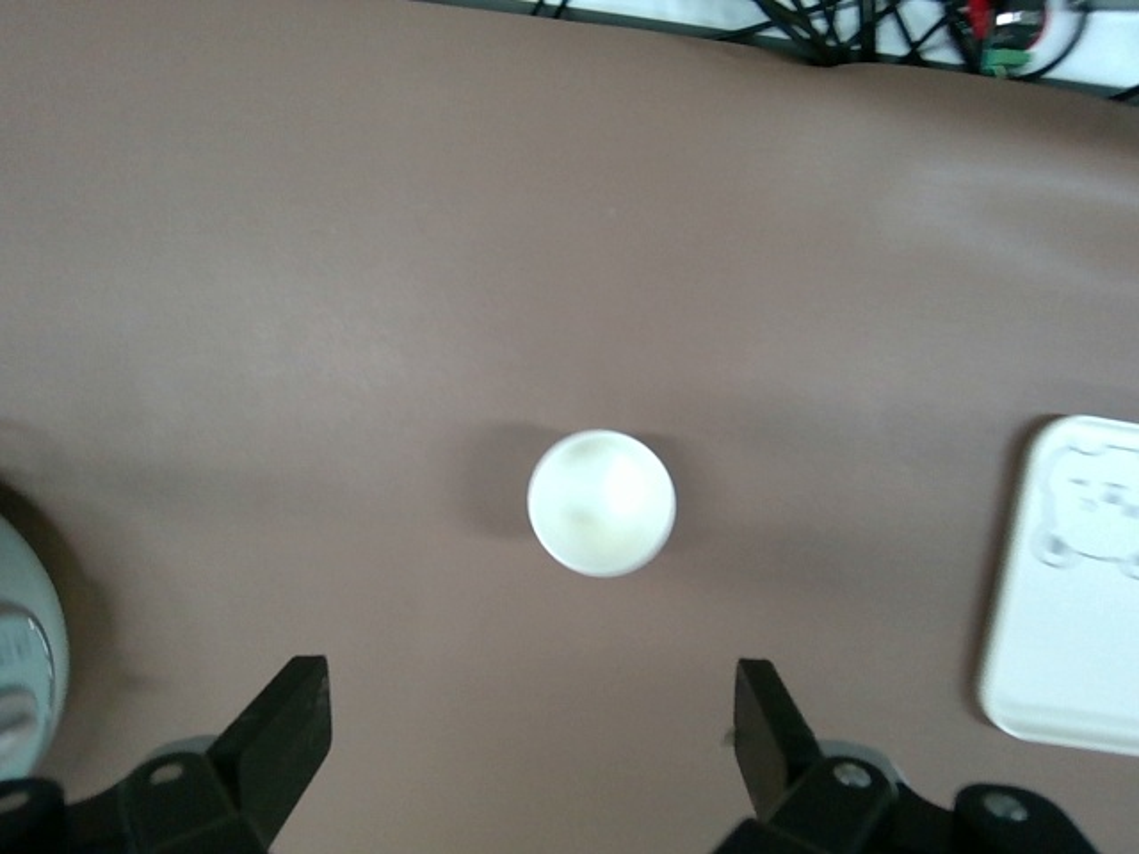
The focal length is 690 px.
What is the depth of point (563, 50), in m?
0.435
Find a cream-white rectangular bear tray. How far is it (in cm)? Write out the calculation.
Position in the image: (1061, 653)
Edges: (1058, 420), (1058, 742)
Span in pixels = 742 − 420 = 322 px
Real span ≈ 22.2 cm
Depth = focal length × real span / span in pixels = 690 × 22.2 / 322 = 47.6 cm
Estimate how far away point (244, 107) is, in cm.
42.9
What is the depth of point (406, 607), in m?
0.454
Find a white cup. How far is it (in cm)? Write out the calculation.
Position in the image: (602, 497)
Edges: (527, 503), (675, 503)
Span in pixels = 675 − 527 = 148 px
Real span ≈ 8.0 cm
Depth = focal length × real span / span in pixels = 690 × 8.0 / 148 = 37.3 cm
